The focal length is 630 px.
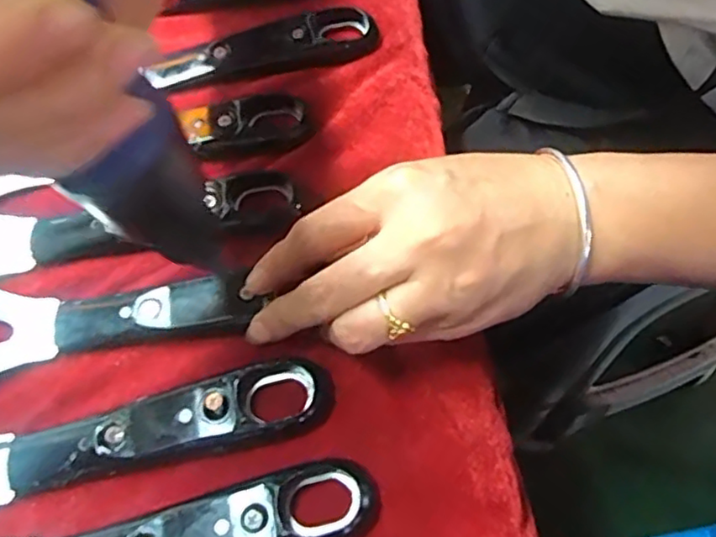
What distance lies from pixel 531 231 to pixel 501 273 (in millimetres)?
20

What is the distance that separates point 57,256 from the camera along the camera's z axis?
30.0 cm

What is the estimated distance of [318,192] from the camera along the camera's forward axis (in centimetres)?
30.7

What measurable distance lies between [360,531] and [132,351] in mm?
123

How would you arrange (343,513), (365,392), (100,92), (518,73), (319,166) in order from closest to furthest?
(100,92) → (343,513) → (365,392) → (319,166) → (518,73)

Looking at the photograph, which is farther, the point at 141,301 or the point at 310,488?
the point at 141,301

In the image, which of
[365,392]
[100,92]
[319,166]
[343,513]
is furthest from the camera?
[319,166]

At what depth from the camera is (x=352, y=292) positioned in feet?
0.740

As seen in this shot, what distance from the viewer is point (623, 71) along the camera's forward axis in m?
0.356

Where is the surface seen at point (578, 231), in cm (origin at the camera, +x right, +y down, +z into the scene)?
(8.4, -1.4, 23.8)

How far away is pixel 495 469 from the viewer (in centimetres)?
25.8

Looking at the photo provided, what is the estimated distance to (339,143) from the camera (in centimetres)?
32.0

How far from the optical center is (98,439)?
0.821 feet

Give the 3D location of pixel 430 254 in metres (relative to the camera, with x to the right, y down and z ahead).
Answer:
(0.025, -0.005, 0.217)

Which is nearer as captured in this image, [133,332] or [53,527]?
[53,527]

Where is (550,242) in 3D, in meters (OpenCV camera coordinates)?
(0.073, -0.010, 0.234)

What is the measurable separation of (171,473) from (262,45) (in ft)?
0.710

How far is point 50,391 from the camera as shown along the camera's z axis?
0.883 feet

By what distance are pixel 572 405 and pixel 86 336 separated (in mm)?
662

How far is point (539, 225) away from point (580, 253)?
0.87 inches

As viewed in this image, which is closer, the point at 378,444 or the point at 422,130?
the point at 378,444

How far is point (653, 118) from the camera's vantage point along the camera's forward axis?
0.355 m

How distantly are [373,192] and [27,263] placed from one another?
6.84 inches
